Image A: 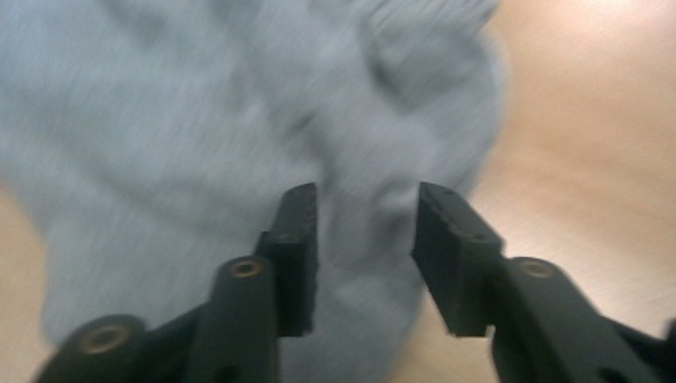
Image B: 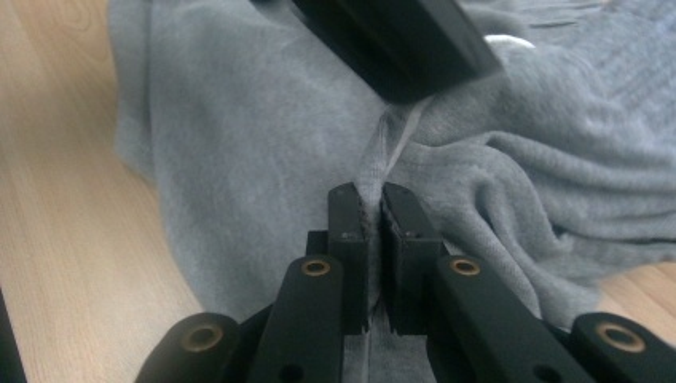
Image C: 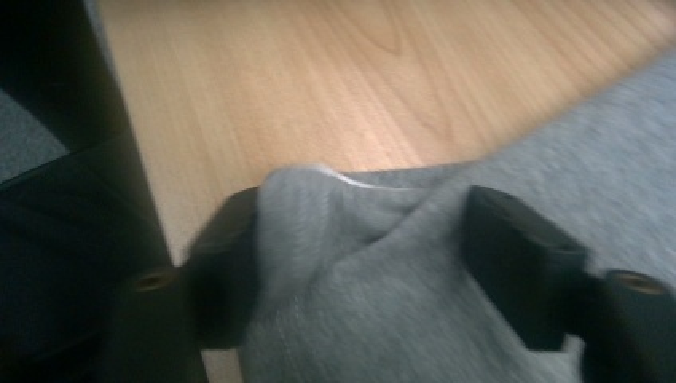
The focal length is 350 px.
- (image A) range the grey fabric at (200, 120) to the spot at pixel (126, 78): 4.7 centimeters
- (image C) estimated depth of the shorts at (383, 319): 8.3 centimeters
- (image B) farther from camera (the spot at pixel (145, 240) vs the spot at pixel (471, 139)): the spot at pixel (145, 240)
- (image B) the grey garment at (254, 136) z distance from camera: 15.3 centimeters
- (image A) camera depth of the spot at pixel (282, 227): 8.2 centimeters
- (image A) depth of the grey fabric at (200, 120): 15.5 centimeters
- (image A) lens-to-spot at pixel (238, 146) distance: 14.7 centimeters
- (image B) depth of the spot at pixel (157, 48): 19.4 centimeters
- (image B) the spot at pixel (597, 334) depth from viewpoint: 5.3 centimeters
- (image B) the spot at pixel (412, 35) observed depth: 6.1 centimeters
